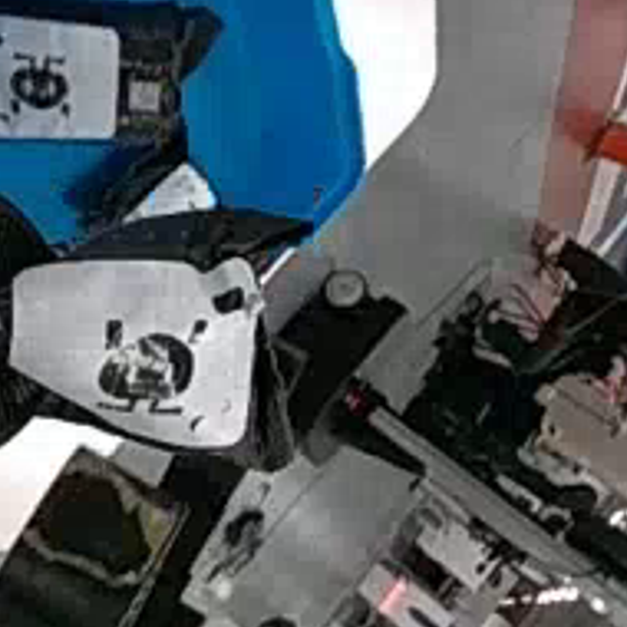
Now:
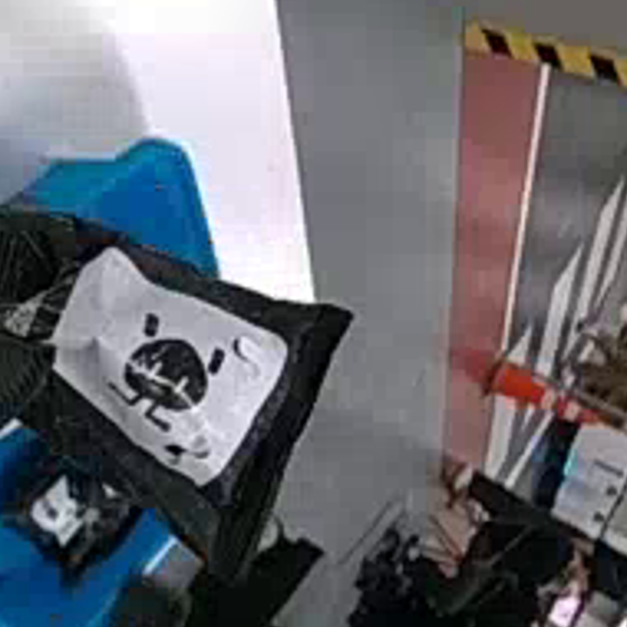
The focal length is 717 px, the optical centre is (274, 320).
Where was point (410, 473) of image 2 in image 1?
[499, 240]
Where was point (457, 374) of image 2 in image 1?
[560, 136]
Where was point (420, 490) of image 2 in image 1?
[508, 256]
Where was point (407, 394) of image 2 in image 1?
[504, 155]
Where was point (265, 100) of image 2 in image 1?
out of view
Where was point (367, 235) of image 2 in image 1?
out of view
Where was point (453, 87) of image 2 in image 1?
out of view
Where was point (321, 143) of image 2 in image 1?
out of view
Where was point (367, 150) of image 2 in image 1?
out of view
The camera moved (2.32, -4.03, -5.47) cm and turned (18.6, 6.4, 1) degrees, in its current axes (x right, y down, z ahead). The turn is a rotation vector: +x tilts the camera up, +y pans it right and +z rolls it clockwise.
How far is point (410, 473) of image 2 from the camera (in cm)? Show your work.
Match in image 1: (499, 240)
Lens distortion: small
Without the rotation = (499, 240) rotated by (-18.6, -6.4, -1) degrees = (417, 471)
Parallax in x = 417 - 410 = 7 px, too small to triangulate
Depth ~ 444.6 cm
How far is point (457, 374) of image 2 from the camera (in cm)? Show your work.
Match in image 1: (560, 136)
Lens distortion: small
Without the rotation = (560, 136) rotated by (-18.6, -6.4, -1) degrees = (462, 371)
Parallax in x = 462 - 457 = 5 px, too small to triangulate
Depth ~ 431.0 cm
